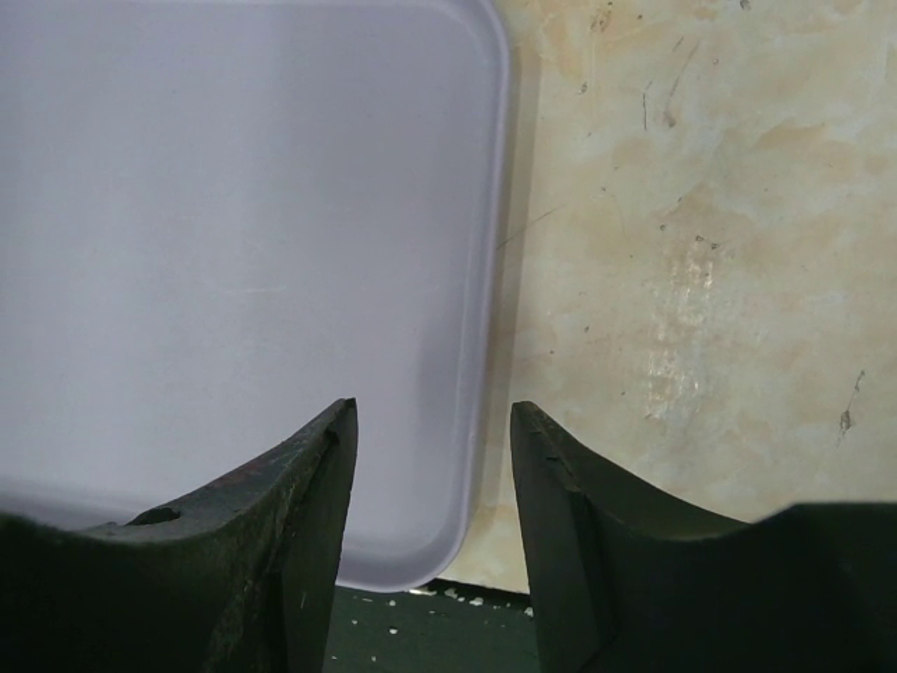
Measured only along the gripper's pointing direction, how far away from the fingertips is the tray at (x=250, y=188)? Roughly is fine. 4in
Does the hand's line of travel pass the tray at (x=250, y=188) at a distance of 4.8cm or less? No
